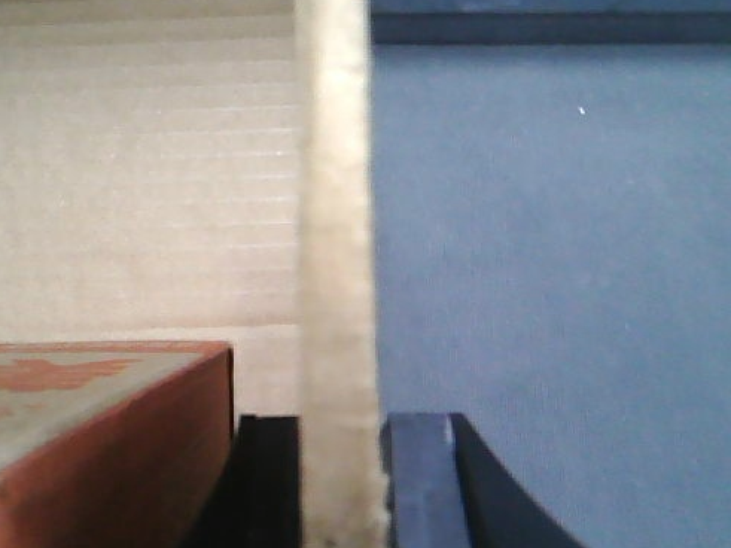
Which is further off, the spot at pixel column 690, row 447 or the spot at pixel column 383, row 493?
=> The spot at pixel column 690, row 447
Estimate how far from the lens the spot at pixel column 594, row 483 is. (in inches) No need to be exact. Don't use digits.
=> Nineteen inches
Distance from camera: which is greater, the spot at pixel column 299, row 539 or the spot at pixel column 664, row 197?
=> The spot at pixel column 664, row 197
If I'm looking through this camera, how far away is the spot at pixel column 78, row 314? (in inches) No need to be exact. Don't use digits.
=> Ten inches
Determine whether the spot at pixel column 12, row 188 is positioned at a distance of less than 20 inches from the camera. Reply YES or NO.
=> YES
